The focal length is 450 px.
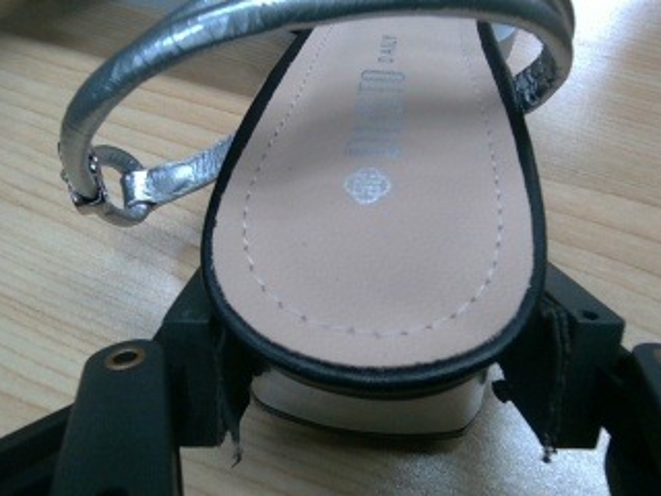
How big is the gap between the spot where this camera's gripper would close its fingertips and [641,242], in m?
0.084

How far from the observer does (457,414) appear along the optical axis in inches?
3.28

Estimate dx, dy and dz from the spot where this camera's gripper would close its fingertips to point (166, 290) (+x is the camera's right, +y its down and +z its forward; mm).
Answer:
(-56, 4, 16)

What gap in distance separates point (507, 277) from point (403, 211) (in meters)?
0.016

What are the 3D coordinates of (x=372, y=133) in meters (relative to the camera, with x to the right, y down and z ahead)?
(0.007, -0.019, 0.075)

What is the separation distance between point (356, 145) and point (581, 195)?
3.90 inches

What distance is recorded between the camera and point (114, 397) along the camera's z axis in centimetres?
5.4

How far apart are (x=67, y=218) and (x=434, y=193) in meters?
0.127

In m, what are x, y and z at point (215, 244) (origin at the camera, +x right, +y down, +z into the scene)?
(-0.017, 0.000, 0.065)

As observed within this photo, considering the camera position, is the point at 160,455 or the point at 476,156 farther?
the point at 476,156

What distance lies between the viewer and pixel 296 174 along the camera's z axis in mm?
71

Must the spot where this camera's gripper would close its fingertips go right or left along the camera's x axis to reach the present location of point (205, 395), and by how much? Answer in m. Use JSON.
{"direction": "left", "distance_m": 0.028}

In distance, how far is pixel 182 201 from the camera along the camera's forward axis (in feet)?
0.476

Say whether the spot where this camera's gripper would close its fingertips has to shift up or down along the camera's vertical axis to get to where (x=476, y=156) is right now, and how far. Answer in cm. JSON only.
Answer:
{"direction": "up", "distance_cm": 2.3}

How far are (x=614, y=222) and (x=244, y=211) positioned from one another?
0.118m

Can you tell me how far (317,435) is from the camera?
0.345ft

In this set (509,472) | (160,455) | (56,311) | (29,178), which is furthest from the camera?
(29,178)

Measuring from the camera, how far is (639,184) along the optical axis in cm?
14.0

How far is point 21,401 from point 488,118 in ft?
0.417

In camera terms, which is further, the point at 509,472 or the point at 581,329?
the point at 509,472

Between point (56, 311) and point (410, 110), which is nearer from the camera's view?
point (410, 110)

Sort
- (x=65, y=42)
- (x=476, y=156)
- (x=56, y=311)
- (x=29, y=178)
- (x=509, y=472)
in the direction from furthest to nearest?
1. (x=65, y=42)
2. (x=29, y=178)
3. (x=56, y=311)
4. (x=509, y=472)
5. (x=476, y=156)

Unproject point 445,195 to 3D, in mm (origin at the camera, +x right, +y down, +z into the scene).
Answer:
(17, -8, 65)

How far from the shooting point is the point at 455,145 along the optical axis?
0.233ft

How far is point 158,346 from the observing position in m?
0.064

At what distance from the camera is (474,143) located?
71mm

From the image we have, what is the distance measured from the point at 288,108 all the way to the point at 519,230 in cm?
4.5
